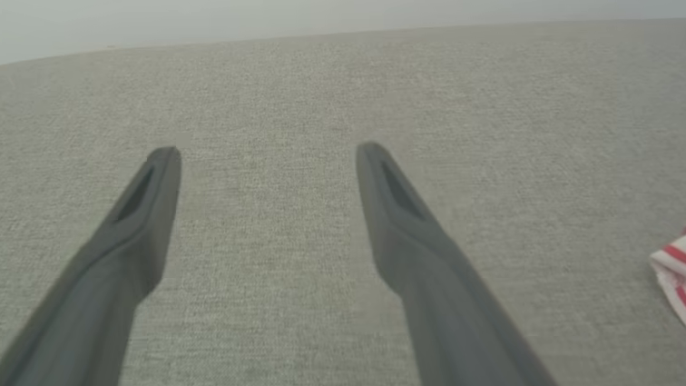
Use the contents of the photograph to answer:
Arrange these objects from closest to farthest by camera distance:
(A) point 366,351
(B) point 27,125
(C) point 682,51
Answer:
(A) point 366,351 < (B) point 27,125 < (C) point 682,51

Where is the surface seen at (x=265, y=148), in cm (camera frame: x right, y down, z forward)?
(-4.7, -2.7, 27.1)

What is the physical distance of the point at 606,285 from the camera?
0.673ft

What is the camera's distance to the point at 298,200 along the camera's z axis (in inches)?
9.36

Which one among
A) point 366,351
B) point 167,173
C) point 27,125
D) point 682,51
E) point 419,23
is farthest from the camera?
point 419,23

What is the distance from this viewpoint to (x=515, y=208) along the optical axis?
234 mm

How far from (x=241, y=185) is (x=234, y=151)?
1.27 inches

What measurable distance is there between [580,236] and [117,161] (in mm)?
254

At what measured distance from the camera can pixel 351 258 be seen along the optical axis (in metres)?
0.213

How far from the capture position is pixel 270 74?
0.346 m

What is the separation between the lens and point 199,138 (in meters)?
0.279

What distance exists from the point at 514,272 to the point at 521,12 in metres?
0.486

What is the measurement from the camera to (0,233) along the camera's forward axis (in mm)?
223

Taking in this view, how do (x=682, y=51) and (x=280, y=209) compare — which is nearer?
(x=280, y=209)

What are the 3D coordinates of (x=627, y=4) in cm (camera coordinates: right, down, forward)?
(37.1, -24.6, 58.4)

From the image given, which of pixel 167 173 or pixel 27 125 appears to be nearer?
pixel 167 173

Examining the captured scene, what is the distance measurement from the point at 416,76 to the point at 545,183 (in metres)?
0.130

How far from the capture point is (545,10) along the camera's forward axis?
1.908 feet

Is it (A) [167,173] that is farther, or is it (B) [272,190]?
(B) [272,190]

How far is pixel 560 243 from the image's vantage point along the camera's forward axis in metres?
0.219

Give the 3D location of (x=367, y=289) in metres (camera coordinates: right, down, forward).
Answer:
(0.010, 0.041, 0.202)

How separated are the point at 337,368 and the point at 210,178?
12.5cm
